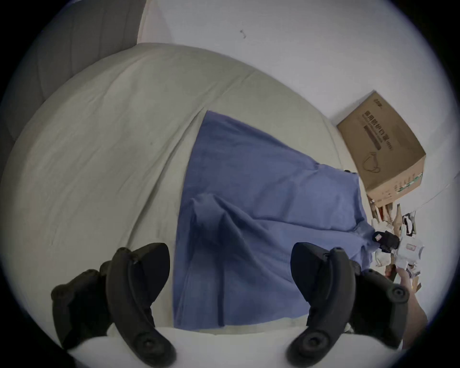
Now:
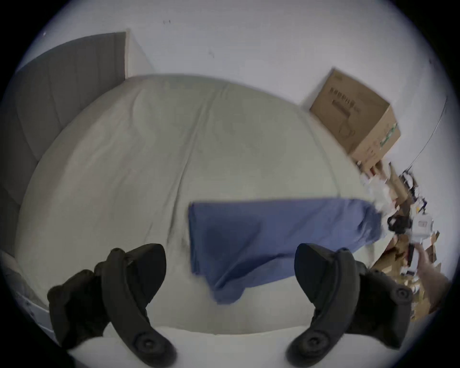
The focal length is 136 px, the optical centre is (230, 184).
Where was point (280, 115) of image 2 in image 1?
[308, 126]
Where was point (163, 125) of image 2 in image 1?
[136, 112]
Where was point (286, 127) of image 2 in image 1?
[313, 147]
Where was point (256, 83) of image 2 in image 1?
[287, 79]
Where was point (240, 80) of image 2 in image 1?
[269, 71]
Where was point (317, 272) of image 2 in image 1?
on the gripper
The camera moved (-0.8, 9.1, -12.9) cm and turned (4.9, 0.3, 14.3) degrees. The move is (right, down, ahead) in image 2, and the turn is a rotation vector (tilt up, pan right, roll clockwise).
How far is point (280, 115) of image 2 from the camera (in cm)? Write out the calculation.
Same point in image 1: (308, 126)
Lens distortion: too large to triangulate
Depth by eye: about 58.5 cm
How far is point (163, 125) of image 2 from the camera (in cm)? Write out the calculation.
Same point in image 1: (136, 112)
Lens distortion: too large to triangulate
Depth by eye: about 30.8 cm
